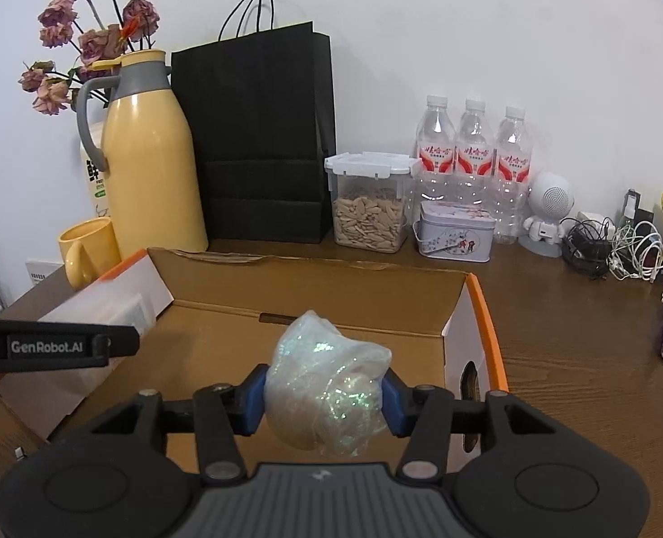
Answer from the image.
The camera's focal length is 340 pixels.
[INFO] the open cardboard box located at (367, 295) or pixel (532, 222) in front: the open cardboard box located at (367, 295)
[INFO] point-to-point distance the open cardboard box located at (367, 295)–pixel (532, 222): 15.0 inches
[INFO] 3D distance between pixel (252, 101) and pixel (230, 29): 8.3 inches
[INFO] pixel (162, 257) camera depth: 12.9 inches
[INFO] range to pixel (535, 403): 8.6 inches
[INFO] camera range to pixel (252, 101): 17.1 inches
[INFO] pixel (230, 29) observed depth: 18.7 inches
